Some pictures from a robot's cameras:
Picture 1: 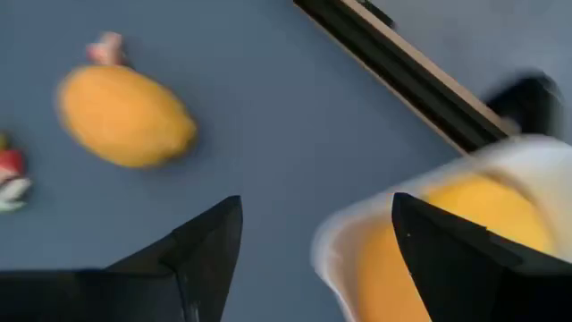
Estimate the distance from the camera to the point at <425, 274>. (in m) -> 0.083
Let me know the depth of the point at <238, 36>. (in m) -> 0.276
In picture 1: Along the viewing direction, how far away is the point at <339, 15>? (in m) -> 0.242
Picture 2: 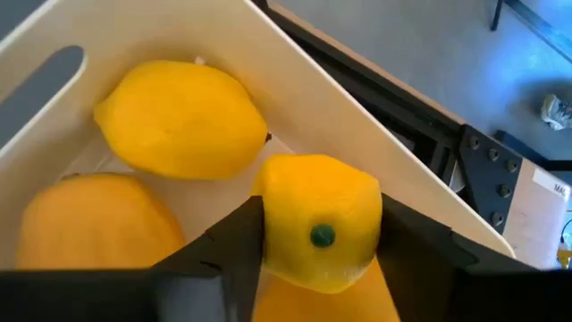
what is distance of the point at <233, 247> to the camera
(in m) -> 0.071
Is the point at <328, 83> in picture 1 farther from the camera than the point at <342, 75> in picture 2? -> yes
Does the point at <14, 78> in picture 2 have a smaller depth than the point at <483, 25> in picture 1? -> yes
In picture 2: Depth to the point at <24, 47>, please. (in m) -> 0.090
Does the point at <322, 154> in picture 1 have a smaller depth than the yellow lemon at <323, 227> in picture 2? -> no
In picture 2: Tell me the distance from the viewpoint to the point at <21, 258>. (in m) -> 0.118
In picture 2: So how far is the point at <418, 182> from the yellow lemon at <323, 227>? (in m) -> 0.056
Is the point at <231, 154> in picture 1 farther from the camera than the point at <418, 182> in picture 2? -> yes
